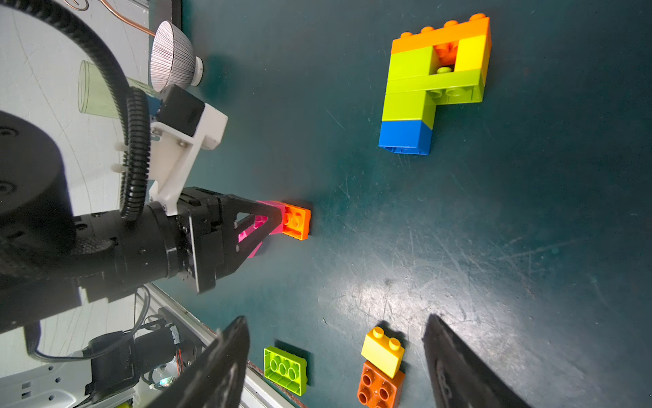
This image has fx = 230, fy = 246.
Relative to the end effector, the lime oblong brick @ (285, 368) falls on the left.
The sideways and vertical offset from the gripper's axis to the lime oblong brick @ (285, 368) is 6 centimetres left and 20 centimetres down.
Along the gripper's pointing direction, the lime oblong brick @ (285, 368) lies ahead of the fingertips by 10 centimetres.
